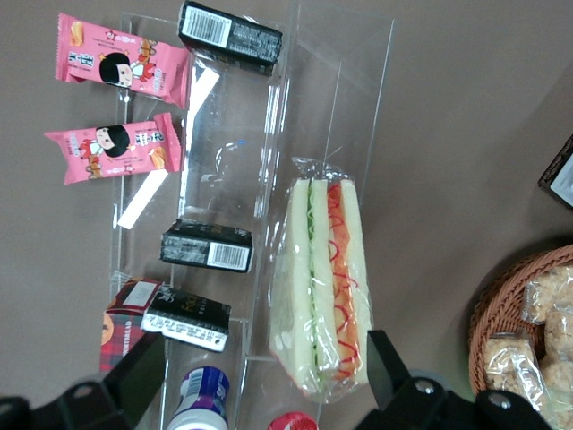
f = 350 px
The along-axis distance from the fingertips to the sandwich located at (x=323, y=284) works out to 6.7cm.
Aiming the tool tip at the sandwich located at (x=323, y=284) without moving forward requires 3.1cm to the right and 0.1cm up.
